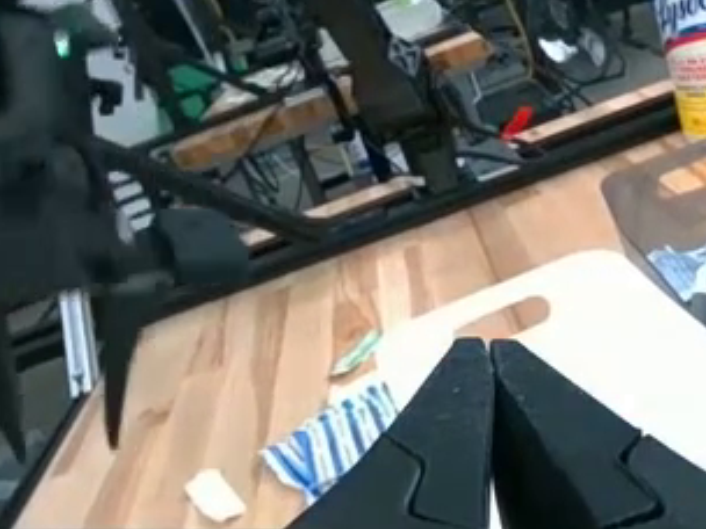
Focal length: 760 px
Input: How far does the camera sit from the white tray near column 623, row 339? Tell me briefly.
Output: The depth is 13.6 inches.
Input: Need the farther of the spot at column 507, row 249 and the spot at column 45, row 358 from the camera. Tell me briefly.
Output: The spot at column 45, row 358 lies farther out.
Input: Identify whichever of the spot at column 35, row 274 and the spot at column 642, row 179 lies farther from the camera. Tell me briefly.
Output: The spot at column 642, row 179, I'd say.
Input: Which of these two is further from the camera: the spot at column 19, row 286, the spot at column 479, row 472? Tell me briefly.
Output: The spot at column 19, row 286 is more distant.
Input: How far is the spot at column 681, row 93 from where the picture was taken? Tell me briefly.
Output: That's 25.7 inches.
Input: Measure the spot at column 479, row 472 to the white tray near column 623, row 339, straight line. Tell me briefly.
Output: My estimate is 11.8 inches.
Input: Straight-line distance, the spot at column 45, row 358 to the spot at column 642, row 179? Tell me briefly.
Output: 24.8 inches
